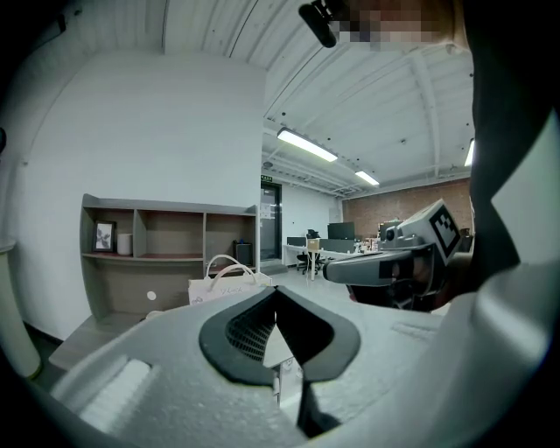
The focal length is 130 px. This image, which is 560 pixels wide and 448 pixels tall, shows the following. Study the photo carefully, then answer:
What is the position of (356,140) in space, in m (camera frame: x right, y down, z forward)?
(1.625, -1.703, 2.230)

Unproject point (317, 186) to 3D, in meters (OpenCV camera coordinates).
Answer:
(1.391, -1.273, 4.473)

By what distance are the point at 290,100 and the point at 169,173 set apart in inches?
72.70

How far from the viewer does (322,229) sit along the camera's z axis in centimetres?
476.6

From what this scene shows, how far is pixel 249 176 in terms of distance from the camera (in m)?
0.81

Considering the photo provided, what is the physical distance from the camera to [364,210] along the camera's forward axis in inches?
175.29

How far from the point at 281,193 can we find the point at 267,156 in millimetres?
1478

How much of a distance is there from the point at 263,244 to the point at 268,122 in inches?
115.16

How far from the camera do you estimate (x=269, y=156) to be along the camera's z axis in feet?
8.67

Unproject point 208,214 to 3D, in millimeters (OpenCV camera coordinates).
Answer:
(-332, -38, 592)

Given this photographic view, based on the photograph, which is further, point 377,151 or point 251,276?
point 377,151

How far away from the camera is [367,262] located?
0.12 metres

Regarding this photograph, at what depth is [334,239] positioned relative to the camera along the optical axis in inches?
97.55

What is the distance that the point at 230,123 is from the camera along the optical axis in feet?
2.47

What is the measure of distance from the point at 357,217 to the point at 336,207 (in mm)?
949

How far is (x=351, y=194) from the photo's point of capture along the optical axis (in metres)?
4.85

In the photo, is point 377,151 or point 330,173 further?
point 330,173

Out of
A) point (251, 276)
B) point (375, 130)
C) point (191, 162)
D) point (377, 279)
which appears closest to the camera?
point (377, 279)

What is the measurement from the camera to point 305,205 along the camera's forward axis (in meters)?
4.47

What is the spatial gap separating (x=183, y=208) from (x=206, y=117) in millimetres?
636

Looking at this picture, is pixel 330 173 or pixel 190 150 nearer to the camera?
pixel 190 150

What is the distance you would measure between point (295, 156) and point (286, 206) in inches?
62.37

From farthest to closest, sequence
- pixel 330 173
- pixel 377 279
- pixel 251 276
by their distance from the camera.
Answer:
pixel 330 173
pixel 251 276
pixel 377 279
